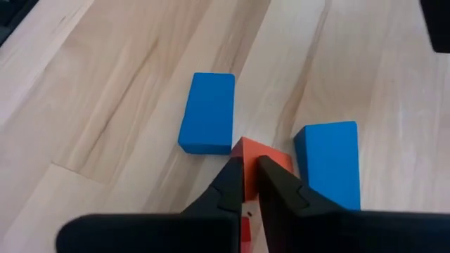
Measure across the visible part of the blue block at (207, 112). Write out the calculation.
True size ≈ 2.8 cm
Opposite edges: (185, 112), (232, 114)
Size in pixels = √((232 - 185)² + (114 - 112)²) = 47 px
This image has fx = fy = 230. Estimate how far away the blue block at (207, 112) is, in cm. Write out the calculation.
Distance from the camera = focal length × true size / size in pixels = 230 × 2.8 / 47 = 13.7 cm
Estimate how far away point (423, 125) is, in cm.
15.2
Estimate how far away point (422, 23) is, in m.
0.18
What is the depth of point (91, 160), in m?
0.15
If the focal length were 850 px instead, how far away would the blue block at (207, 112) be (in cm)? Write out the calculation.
Distance from the camera = focal length × true size / size in pixels = 850 × 2.8 / 47 = 50.6 cm
